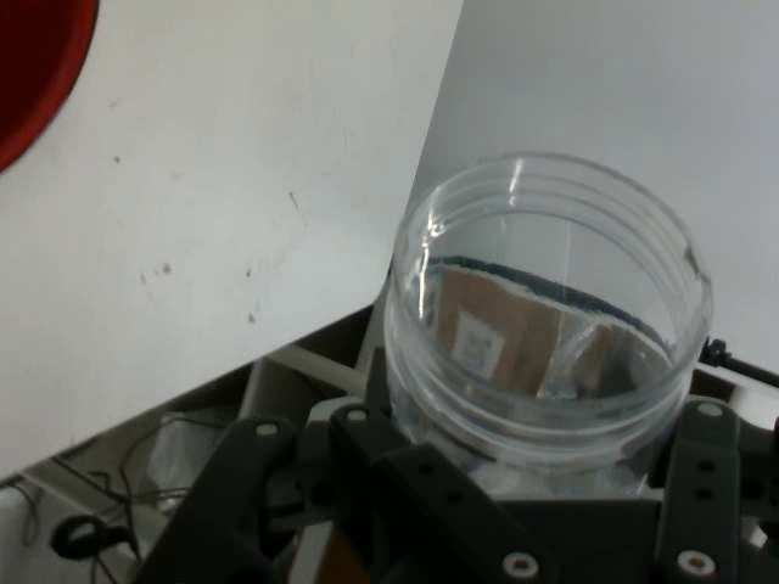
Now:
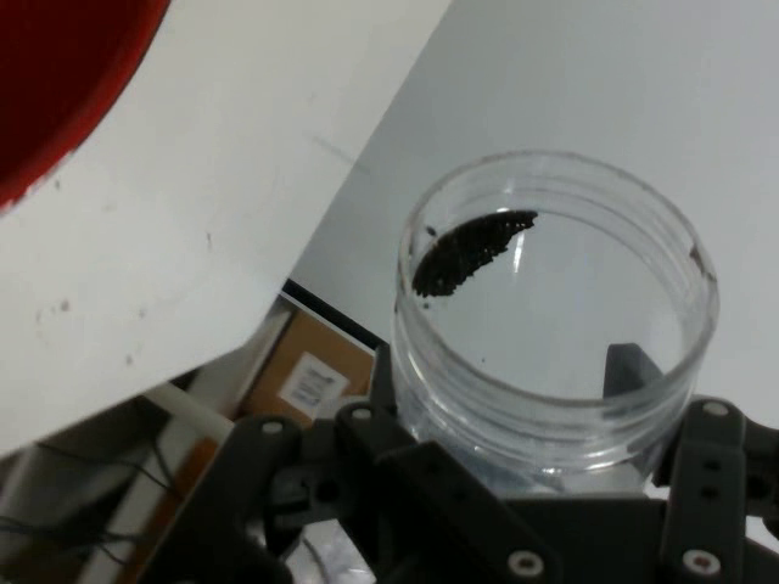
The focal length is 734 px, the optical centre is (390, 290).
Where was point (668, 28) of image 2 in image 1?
out of view
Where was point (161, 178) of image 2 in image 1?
[219, 143]
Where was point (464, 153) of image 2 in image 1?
[565, 78]
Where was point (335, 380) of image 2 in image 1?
[492, 341]
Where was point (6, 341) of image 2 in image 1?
[121, 302]
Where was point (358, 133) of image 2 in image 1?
[427, 76]
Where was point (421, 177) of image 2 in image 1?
[528, 113]
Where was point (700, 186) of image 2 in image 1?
out of view
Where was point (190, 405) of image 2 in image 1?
[359, 380]
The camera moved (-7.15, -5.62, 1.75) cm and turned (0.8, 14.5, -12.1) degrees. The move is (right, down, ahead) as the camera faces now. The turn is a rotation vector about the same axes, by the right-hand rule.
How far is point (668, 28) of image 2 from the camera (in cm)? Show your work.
Same point in image 1: out of view, so can't triangulate
Estimated depth ≈ 91.6 cm
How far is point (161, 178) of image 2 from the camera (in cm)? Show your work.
Same point in image 1: (219, 143)
Lens distortion: small
Corrected for the turn = (219, 143) rotated by (-0.8, -14.5, 12.1) degrees = (47, 84)
Disparity in x = 47 - 161 = -114 px
Pixels from centre = 47 - 390 = -343 px
Depth = (focal length × move right - pixels from centre × move ahead) / disparity = (734 × (-7.15) - (-343) × 1.75) / (-114) = (-5248.1 - (-600.25)) / (-114) = -4647.85 / (-114) = 40.8 cm
